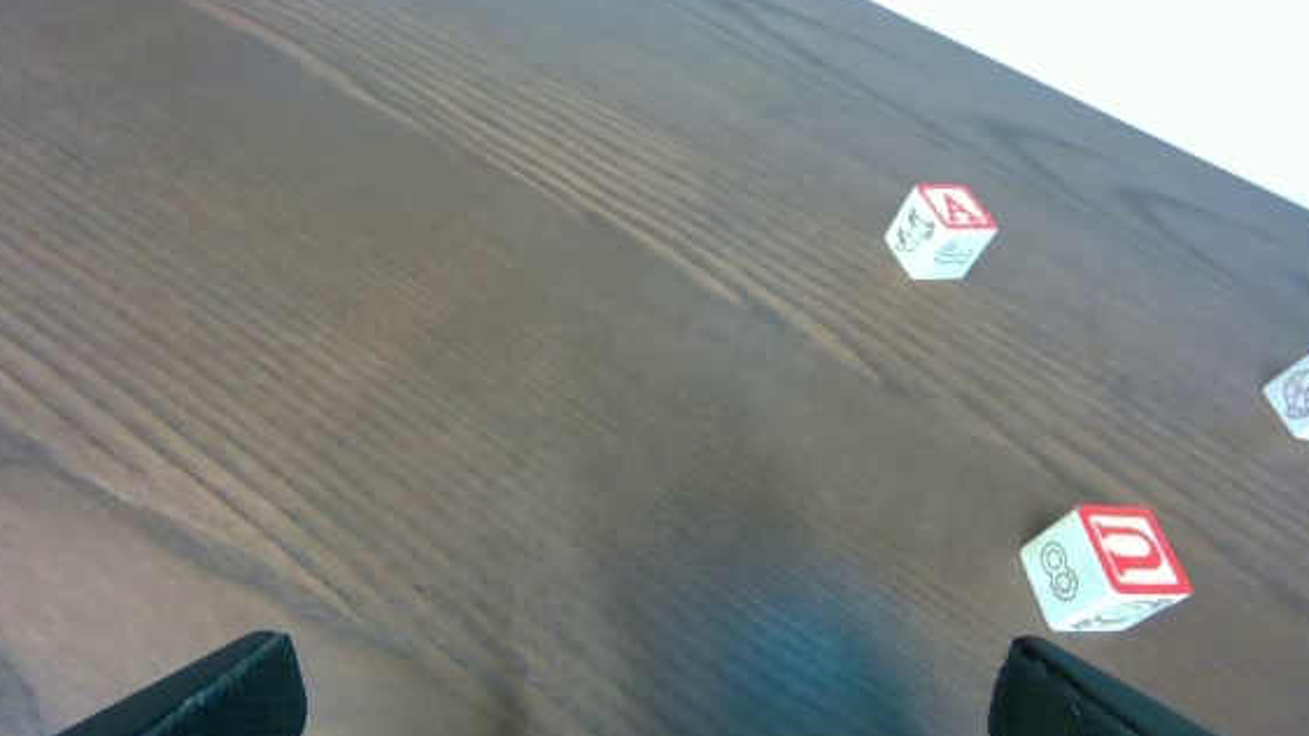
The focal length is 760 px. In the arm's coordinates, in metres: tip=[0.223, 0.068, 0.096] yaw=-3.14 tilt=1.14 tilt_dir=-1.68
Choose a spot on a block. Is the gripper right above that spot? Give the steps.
Block: pixel (1105, 569)
Going straight down, the gripper lands: below the picture
Gap right in the picture ≈ 0.165 m
Gap up in the picture ≈ 0.072 m
Picture right, in the arm's axes = (cos(yaw), sin(yaw)) = (cos(-3.14), sin(-3.14)) = (-1.000, -0.002)
Picture up, in the arm's axes = (-sin(yaw), cos(yaw)) = (0.002, -1.000)
Move = gap right * picture right + gap up * picture up = 0.165 * (-1.000, -0.002) + 0.072 * (0.002, -1.000) = (-0.165, -0.072) m
New position = tip + move = (0.223, 0.068) + (-0.165, -0.072) = (0.058, -0.004) m
Distance to move = sqrt((-0.165)^2 + (-0.072)^2) = 0.180 m
Lined up (within 0.02 m)? 0.180 >= 0.02, so no
